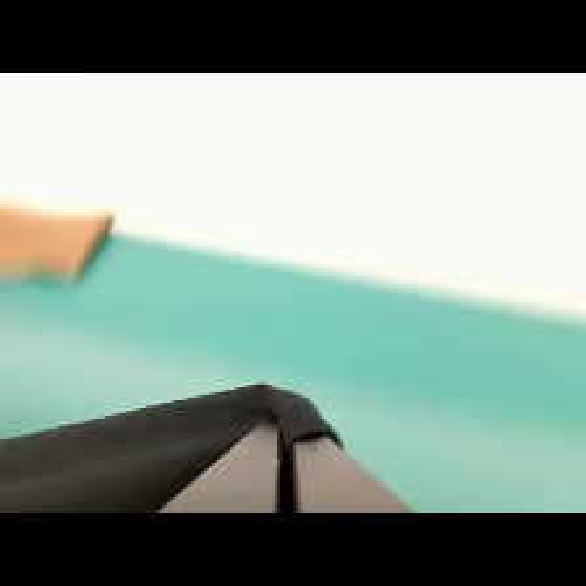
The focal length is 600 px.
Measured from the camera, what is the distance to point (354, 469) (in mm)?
124

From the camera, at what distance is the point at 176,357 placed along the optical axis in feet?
2.041

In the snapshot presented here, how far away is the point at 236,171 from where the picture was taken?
0.678 m

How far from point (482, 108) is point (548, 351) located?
0.261 metres

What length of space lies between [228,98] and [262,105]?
0.120 feet

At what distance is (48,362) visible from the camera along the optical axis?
0.606 m

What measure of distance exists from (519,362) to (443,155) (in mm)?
231

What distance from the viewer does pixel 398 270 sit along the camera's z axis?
72.1 centimetres

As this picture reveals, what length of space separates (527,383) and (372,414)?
0.547 feet

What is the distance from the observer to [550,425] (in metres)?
0.577

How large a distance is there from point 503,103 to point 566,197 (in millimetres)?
129

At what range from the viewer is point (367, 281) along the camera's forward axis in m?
0.711

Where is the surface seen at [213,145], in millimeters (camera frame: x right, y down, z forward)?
(-46, -200, 662)

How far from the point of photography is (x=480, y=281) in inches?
27.90

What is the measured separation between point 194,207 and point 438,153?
282 mm

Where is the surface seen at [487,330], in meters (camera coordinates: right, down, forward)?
(0.255, 0.006, 0.658)

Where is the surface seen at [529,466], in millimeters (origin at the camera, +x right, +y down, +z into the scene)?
(250, 128, 547)

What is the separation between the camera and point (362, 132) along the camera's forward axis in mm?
624
